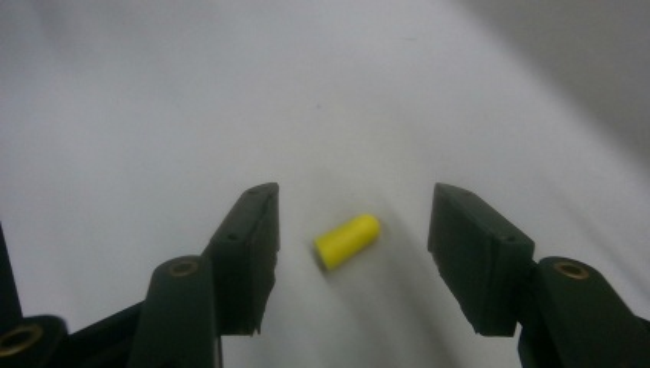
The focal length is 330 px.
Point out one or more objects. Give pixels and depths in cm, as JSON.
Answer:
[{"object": "smooth yellow plastic plug", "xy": [347, 239], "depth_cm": 11.7}]

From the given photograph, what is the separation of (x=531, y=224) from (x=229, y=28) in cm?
16.2

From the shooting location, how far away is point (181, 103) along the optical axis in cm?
15.5

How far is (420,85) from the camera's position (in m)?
0.147

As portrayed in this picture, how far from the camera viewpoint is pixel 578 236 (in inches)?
4.79

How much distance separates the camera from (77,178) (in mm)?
146

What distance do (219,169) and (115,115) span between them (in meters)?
0.061

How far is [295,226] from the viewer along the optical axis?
132 millimetres

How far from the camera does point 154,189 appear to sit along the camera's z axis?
0.142 meters

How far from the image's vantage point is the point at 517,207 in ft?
0.416

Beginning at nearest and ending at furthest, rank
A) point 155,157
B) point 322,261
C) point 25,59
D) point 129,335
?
point 129,335 → point 322,261 → point 155,157 → point 25,59

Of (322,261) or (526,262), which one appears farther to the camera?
(322,261)

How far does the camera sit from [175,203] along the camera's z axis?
5.47 inches

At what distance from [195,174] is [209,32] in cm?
7.6

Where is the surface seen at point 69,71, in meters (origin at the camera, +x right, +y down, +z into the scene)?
(-0.128, -0.057, 0.167)

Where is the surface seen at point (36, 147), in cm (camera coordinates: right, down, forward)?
(-13.4, -1.7, 15.3)

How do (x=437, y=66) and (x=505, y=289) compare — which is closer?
(x=505, y=289)

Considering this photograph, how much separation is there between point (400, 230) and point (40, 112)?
177mm
